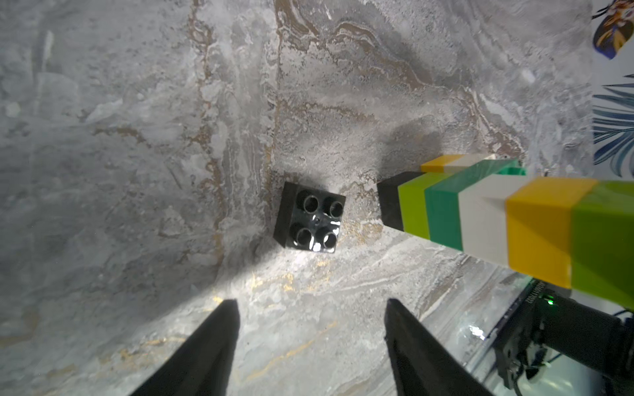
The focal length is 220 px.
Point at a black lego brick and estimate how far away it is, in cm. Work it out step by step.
Location: (307, 228)
Endpoints: (278, 212), (340, 225)
Apparent span = √((340 - 278)² + (225 - 212)²) = 63 px
Actual span ≈ 3.5 cm
Distance = focal length × actual span / apparent span = 220 × 3.5 / 63 = 12.2 cm
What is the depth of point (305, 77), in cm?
12.9
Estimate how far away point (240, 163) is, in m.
0.118
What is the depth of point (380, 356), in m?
0.179
